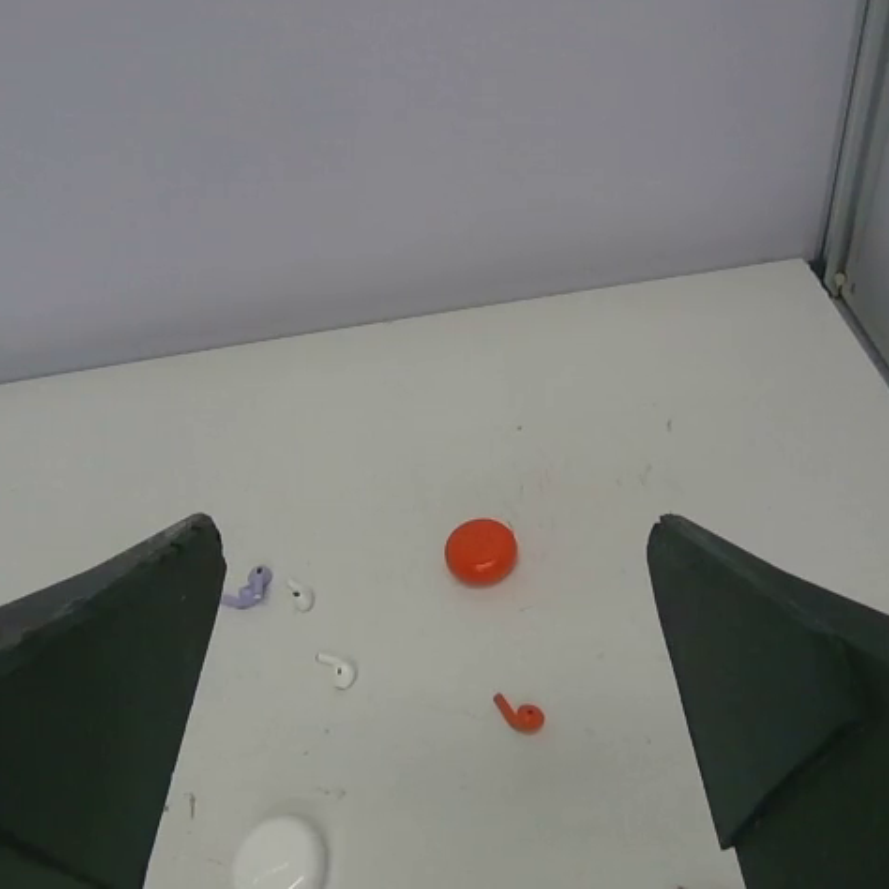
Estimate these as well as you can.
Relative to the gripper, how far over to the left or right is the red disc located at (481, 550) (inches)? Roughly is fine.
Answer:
About 1 inch to the right.
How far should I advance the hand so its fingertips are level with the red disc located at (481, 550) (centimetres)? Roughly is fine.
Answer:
It's 17 centimetres.
